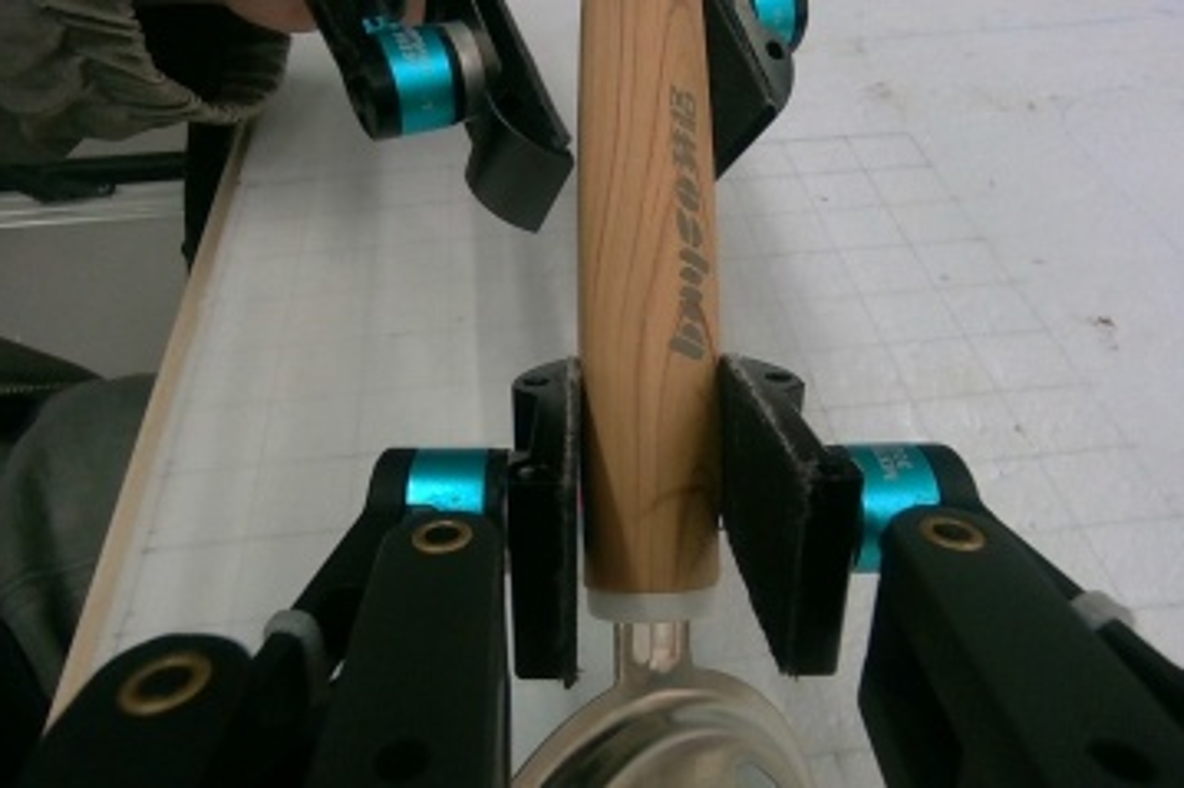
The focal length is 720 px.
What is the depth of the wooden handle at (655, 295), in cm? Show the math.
Real span ≈ 1.7 cm
Edge pixels: (580, 297), (716, 295)
Span in the image = sqrt((716 - 580)^2 + (297 - 295)^2) = 136 px
Depth = focal length * real span / span in the image = 720 * 1.7 / 136 = 9.0 cm
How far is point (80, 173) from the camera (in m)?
1.312
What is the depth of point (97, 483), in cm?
27.6
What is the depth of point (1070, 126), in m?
0.264
